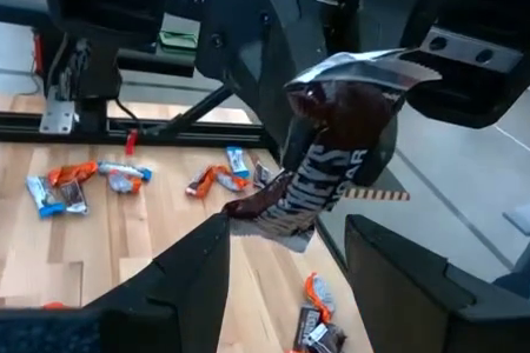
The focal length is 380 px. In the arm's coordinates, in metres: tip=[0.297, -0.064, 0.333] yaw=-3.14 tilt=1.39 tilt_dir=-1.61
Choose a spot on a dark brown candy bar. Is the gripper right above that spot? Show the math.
Dark brown candy bar: pixel (319, 154)
Where the gripper would land: (289, 230)
Error right in the image ~ -0.004 m
Error up in the image ~ -0.019 m, ignoring height (the point only appears above the landing spot because of the viewpoint)
Image right, in the arm's axes = (cos(yaw), sin(yaw)) = (cos(-3.14), sin(-3.14)) = (-1.000, -0.002)
Image up, in the arm's axes = (-sin(yaw), cos(yaw)) = (0.002, -1.000)
Move = error right * image right + error up * image up = -0.004 * (-1.000, -0.002) + (-0.019) * (0.002, -1.000) = (0.004, 0.019) m
Target = tip + move = (0.297, -0.064) + (0.004, 0.019) = (0.301, -0.045) m
Length of the move = sqrt(0.004**2 + 0.019**2) = 0.019 m
Lined up (within 0.02 m)? 0.019 < 0.02, so yes
